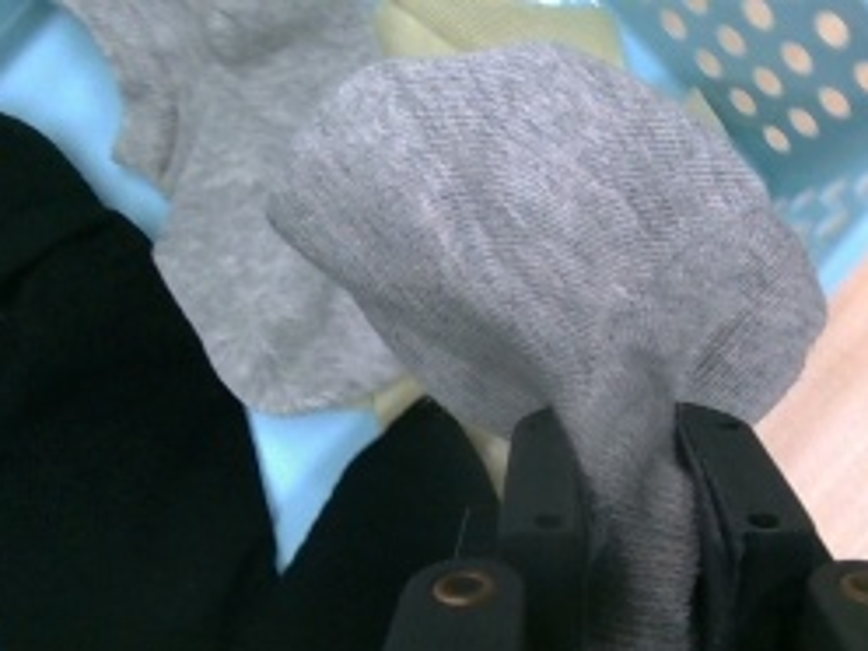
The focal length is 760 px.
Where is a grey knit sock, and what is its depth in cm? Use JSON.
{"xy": [565, 257], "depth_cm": 10.4}
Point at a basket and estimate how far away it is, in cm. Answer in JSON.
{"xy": [827, 78], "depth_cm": 19.1}
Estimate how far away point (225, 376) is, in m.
0.210
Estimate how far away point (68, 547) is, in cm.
21.1
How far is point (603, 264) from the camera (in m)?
0.106
